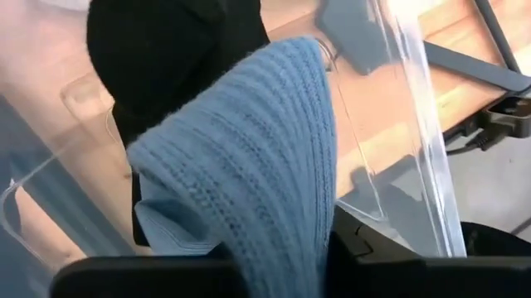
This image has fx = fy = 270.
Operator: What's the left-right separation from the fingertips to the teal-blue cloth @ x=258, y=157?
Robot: Left by 12 mm.
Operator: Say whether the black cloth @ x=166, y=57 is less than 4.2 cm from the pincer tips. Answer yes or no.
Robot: No.
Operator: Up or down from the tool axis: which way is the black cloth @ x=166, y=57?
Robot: Up.
